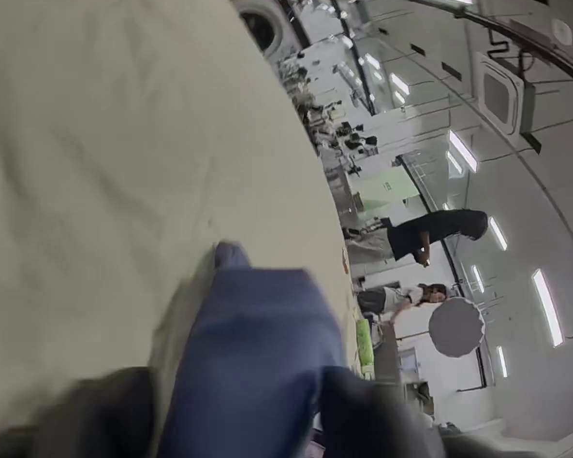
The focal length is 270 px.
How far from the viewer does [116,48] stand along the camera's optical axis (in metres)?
0.129

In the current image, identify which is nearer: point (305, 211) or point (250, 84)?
point (250, 84)

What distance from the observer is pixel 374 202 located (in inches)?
224.14

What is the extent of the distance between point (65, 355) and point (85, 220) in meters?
0.053

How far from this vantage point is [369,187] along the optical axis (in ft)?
19.692

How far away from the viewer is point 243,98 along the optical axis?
1.243 ft

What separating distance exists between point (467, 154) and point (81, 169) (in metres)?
6.522

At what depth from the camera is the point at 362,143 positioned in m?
5.099

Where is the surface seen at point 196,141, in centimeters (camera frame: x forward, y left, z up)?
(19.9, 6.8, 6.9)

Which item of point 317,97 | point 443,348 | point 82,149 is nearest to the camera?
point 82,149

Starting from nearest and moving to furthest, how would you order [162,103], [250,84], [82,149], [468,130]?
1. [82,149]
2. [162,103]
3. [250,84]
4. [468,130]

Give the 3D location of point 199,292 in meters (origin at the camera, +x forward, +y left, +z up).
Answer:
(0.151, 0.050, -0.037)

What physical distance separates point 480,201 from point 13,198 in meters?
10.810

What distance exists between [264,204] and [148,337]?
0.226m

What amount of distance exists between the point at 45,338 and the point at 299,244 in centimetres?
37.5

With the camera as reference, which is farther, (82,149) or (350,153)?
(350,153)

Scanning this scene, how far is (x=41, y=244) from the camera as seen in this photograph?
0.221 feet

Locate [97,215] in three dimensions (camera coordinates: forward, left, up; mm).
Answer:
(95, 77, 7)

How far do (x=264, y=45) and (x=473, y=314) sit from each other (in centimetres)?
388.3

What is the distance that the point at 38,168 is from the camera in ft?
0.231

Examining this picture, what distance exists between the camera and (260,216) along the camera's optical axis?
288mm

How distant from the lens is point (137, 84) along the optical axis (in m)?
0.143

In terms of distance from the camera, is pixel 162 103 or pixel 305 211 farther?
pixel 305 211
